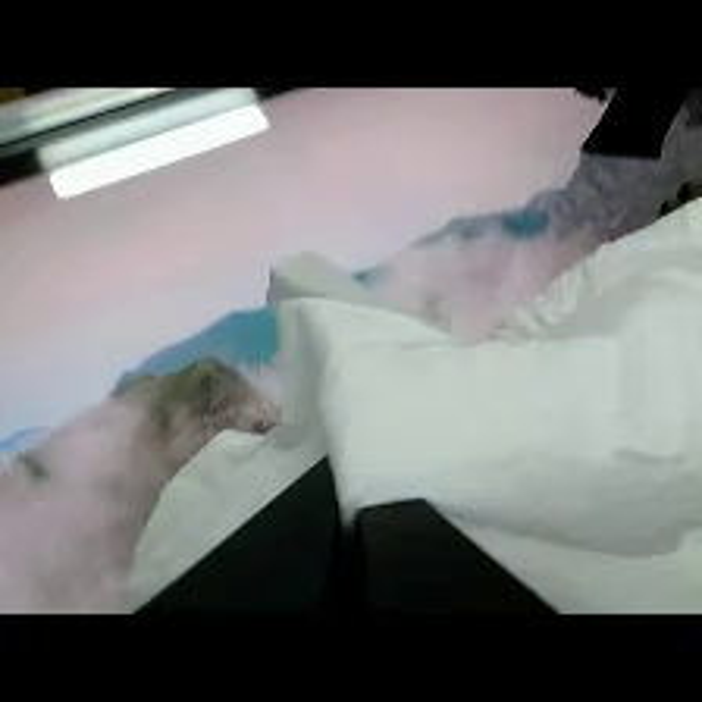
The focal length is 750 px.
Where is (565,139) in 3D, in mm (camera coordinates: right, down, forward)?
(278, -261, 877)

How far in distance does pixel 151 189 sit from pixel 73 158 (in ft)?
0.339

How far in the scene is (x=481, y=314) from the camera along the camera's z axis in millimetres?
742

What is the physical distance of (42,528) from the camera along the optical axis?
24.52 inches

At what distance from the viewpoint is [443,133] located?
874 mm

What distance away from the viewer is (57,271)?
75.6 centimetres

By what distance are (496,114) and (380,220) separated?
223 mm

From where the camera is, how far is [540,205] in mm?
820

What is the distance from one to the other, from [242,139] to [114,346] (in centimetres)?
29.6

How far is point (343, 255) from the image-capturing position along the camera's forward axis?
77.8cm

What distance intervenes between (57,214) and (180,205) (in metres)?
0.127

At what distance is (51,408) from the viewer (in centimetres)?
68.0

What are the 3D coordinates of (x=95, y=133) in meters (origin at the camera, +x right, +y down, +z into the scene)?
(-0.264, -0.263, 0.859)

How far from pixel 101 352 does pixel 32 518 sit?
0.166 m

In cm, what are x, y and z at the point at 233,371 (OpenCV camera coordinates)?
(-8.8, 0.8, 70.6)

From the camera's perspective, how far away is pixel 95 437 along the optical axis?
2.190 feet

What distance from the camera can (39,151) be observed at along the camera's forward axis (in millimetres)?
841

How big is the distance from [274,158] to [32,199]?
0.263 metres
